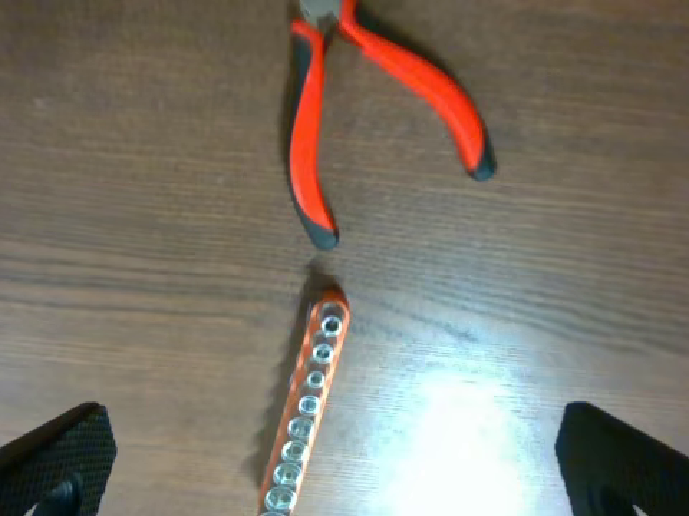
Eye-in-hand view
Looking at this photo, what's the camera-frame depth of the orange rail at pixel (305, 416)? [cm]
The orange rail at pixel (305, 416) sits about 20.3 cm away.

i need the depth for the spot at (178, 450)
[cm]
I'd say 22.5 cm.

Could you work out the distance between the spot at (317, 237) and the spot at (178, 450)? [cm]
13.1 cm or so.

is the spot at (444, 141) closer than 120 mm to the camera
no

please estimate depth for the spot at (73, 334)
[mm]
The depth is 204 mm.

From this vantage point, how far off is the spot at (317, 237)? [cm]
Maybe 18.7 cm.

